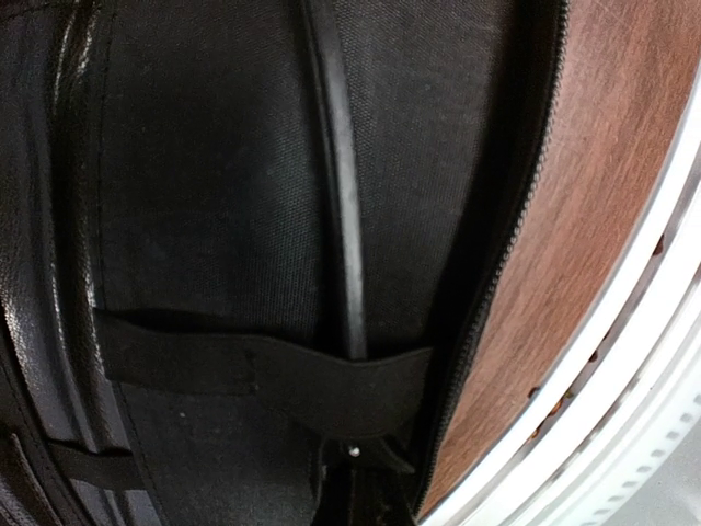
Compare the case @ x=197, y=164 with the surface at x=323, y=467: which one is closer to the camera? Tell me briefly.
Of the case @ x=197, y=164 and the surface at x=323, y=467, the shallower in depth is the case @ x=197, y=164.
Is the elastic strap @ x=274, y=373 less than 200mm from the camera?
Yes.
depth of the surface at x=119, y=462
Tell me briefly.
Along the camera's viewing axis, the surface at x=119, y=462 is 85mm out.
